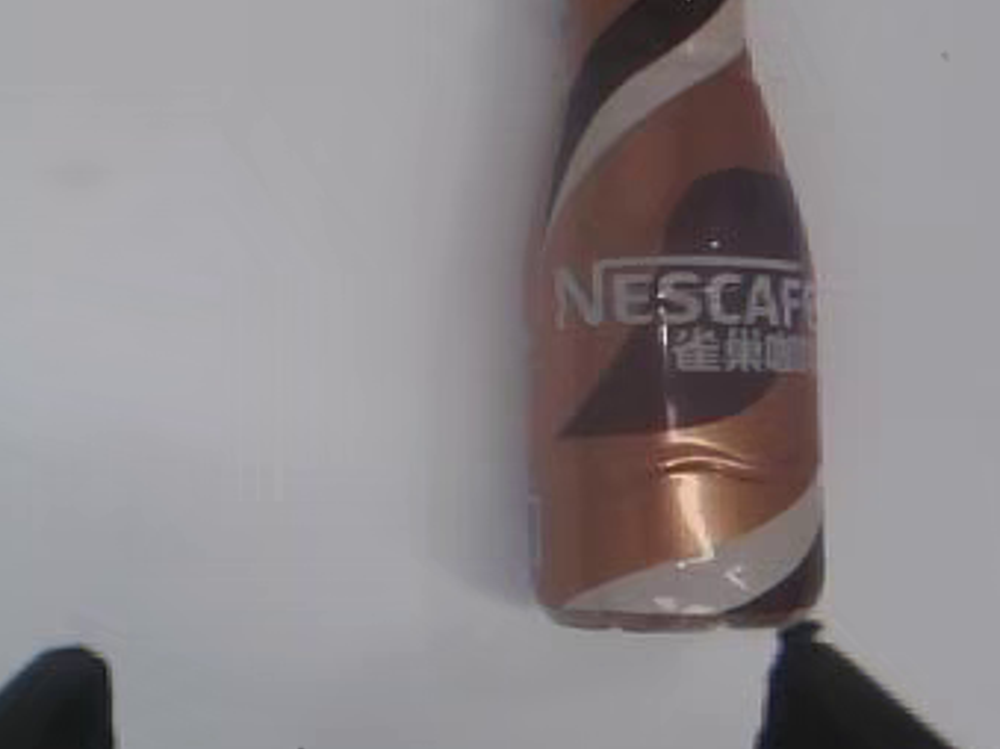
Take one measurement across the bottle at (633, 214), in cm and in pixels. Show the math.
Actual size: about 4.9 cm
Endpoints: (542, 217), (799, 210)
Size in the image = sqrt((799 - 542)^2 + (217 - 210)^2) = 257 px
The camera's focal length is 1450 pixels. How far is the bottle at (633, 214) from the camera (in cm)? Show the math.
Depth = focal length * actual size / size in the image = 1450 * 4.9 / 257 = 27.6 cm
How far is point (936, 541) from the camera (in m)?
0.331
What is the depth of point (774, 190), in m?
0.278
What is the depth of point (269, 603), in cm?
30.5
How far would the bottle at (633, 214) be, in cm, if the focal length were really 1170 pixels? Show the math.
Depth = focal length * actual size / size in the image = 1170 * 4.9 / 257 = 22.3 cm
